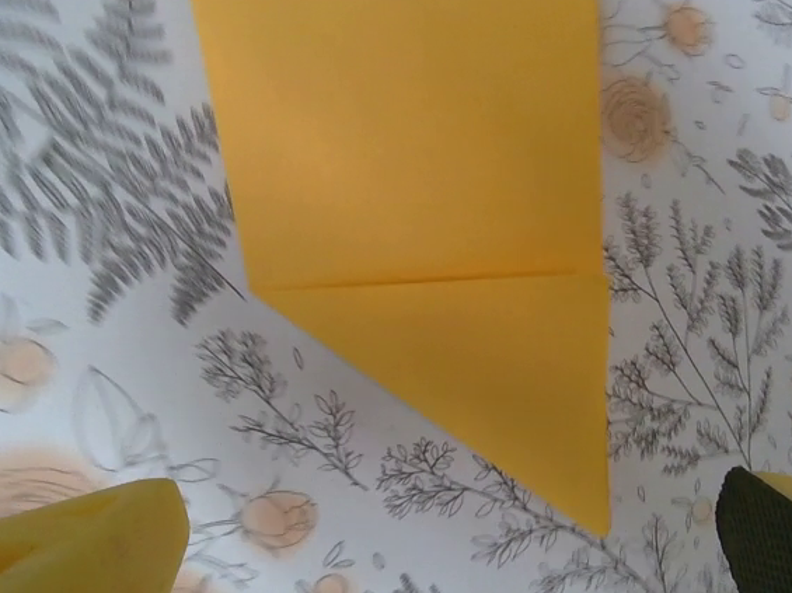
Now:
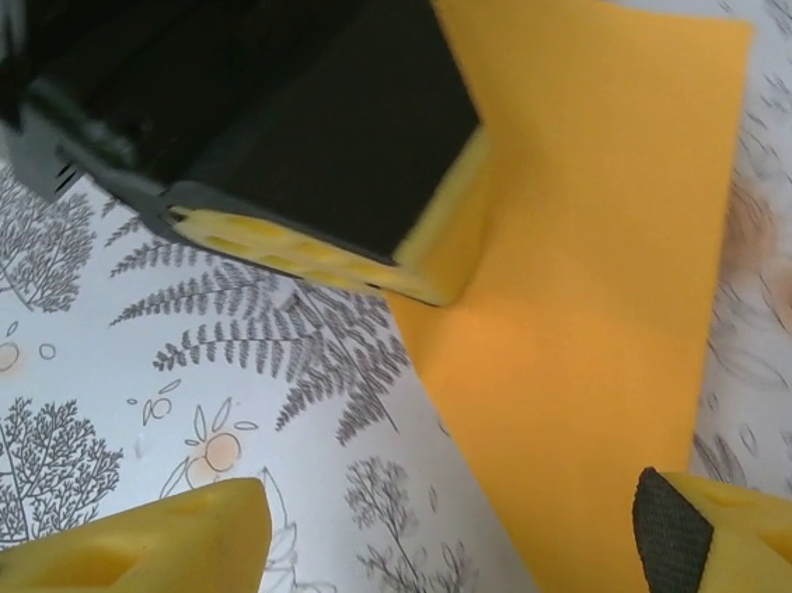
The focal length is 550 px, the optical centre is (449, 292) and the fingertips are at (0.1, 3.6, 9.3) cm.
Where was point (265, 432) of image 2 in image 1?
[78, 329]
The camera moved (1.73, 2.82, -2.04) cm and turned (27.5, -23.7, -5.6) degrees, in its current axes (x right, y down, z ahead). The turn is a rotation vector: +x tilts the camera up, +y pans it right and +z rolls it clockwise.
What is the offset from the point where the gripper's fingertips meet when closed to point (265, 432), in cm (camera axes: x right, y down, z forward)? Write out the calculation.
Same point in image 1: (78, 329)
Lens distortion: small
Without the rotation = (78, 329) rotated by (-27.5, 23.7, 5.6) degrees = (311, 569)
Parallax in y = 569 - 432 = 137 px
Pixels from centre = 569 - 292 = 277 px
Depth = (focal length · move down - pixels from centre · move ahead) / parallax = (550 · 2.82 - 277 · (-2.04)) / 137 = (1551 - (-565.08)) / 137 = 2116.08 / 137 = 15.4 cm
Right of the camera = (x - centre x) · depth / focal length = (265 - 449) · 15.4 / 550 = -5.2 cm
Down from the camera = (y - centre y) · depth / focal length = (432 - 292) · 15.4 / 550 = 3.9 cm
Offset = (right, down, depth) - fingertips = (-5.2, 3.9, 15.4) - (0.1, 3.6, 9.3) = (-5.3, 0.3, 6.1) cm
Between the fingers? no
